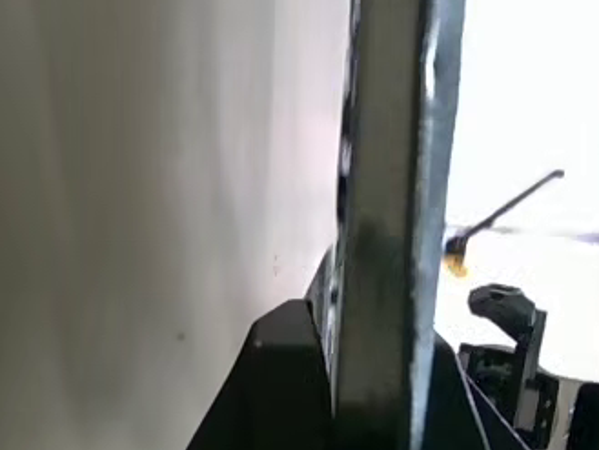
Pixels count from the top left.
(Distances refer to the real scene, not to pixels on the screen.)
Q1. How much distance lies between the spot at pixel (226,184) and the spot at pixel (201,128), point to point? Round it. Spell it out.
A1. One inch.

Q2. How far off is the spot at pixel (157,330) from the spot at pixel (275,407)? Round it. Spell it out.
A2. Four inches.

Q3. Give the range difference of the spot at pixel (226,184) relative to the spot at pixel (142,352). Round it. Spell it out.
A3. Two inches.

